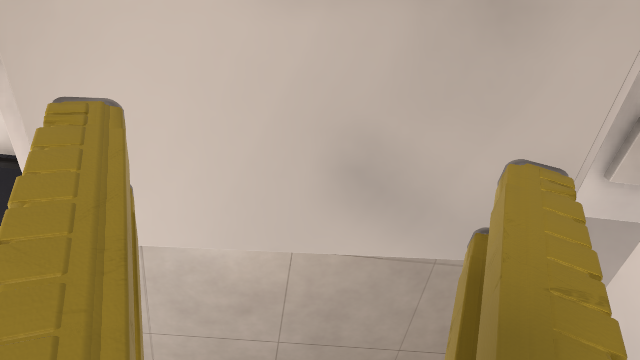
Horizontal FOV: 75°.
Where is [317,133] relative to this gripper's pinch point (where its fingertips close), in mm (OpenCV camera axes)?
(1, -37, 173)

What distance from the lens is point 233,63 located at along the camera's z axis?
28.9 centimetres

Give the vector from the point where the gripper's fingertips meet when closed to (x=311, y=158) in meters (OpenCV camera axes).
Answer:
(-0.004, -0.018, 0.185)

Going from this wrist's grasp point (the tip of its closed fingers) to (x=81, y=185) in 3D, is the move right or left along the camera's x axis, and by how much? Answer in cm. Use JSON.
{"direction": "left", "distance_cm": 5.0}

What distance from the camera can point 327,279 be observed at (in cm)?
179.4

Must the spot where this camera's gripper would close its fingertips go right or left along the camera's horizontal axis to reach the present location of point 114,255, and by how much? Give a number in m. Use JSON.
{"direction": "left", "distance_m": 0.036}

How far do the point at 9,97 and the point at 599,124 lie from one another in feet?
1.566

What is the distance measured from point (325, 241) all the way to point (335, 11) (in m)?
0.198

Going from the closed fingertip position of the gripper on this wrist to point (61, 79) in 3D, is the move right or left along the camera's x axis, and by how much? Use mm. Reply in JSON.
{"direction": "left", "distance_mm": 178}

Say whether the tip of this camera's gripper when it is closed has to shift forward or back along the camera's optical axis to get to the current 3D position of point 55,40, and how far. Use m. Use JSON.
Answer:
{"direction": "forward", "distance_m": 0.130}

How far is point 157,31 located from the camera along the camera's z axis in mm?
276

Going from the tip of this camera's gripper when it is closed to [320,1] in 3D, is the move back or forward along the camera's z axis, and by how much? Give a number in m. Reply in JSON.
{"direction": "forward", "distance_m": 0.122}

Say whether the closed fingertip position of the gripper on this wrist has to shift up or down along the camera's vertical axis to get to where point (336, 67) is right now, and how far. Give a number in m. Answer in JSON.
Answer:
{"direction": "up", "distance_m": 0.080}

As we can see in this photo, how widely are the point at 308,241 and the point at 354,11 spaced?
20.0cm

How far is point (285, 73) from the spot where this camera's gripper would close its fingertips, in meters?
0.167

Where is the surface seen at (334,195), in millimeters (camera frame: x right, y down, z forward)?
(12, 13, 353)

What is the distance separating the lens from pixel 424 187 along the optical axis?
351 mm

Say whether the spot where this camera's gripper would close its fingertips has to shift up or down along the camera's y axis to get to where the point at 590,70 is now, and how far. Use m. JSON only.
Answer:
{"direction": "up", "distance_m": 0.079}

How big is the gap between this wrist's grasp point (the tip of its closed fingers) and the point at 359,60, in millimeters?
169

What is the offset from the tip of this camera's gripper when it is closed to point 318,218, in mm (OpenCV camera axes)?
(1, 33, 219)
